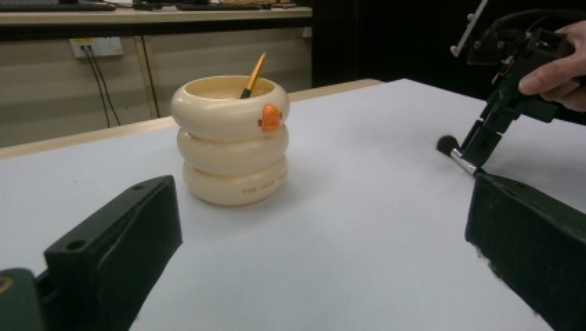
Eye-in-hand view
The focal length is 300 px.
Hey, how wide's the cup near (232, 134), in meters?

0.096

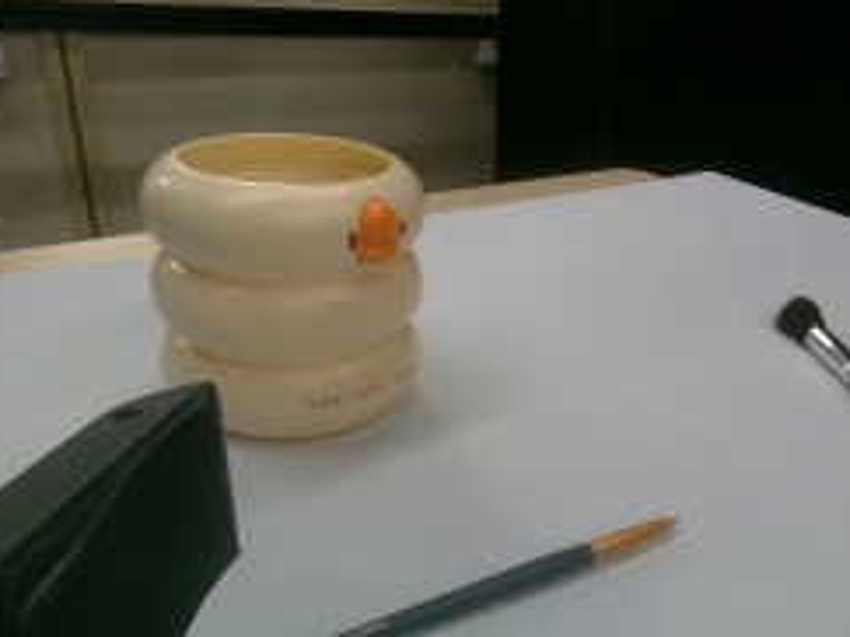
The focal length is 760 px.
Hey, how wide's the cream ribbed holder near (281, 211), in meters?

0.097

